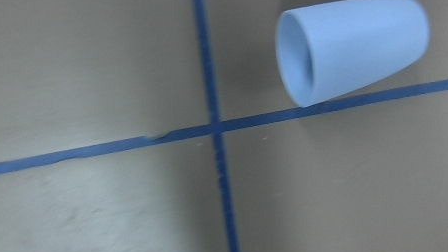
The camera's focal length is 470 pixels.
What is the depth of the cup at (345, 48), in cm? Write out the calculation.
Physical span ≈ 12.1 cm
Endpoints: (278, 62), (428, 32)
Span in pixels = sqrt((428 - 278)^2 + (62 - 32)^2) = 153 px
Depth = focal length * physical span / span in pixels = 470 * 12.1 / 153 = 37.2 cm
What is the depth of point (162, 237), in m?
0.441
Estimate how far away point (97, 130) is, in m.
0.412
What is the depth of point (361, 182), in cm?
45.3
